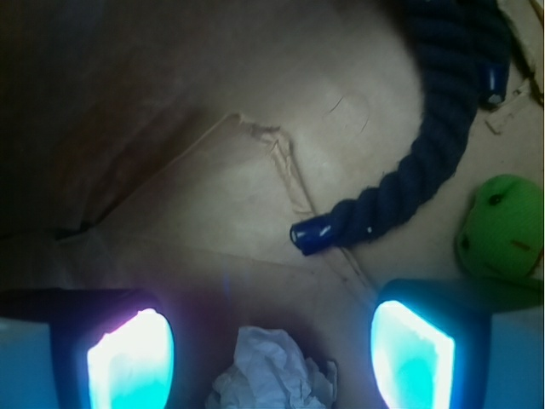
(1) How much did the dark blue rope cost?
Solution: I can't tell the rope's price from a photo.
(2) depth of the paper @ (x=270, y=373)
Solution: roughly 92 mm
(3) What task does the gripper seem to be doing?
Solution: Probably reaching to pick up an object
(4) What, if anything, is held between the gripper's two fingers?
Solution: Nothing clearly held
